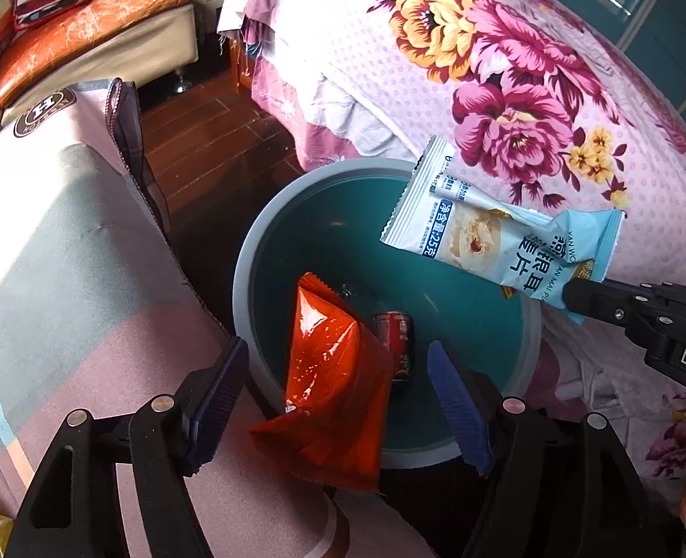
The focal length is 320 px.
Please report the distance between the lens and the spot at pixel (270, 55). Answer in cm. Round it. Say it as you would aloud.
forty-three centimetres
Tell me how far into the scene the spot at pixel (90, 196) sits, measured from the camera. Answer in cm. Round it. Say it as you would aloud.
fourteen centimetres
Which is further into the scene, the spot at pixel (358, 179) or the spot at pixel (576, 336)?
the spot at pixel (576, 336)
How far away does the spot at pixel (561, 308) sit from the point where this was shot in cm? Round it. Say it as you would aloud.
fifteen centimetres
which one is more distant the spot at pixel (269, 155) or the spot at pixel (469, 283)
the spot at pixel (269, 155)
Please compute the straight-line distance between the spot at pixel (269, 155) and the spot at pixel (358, 179). Answer in cm. Round it. Say it as you would aloud.
sixty-two centimetres
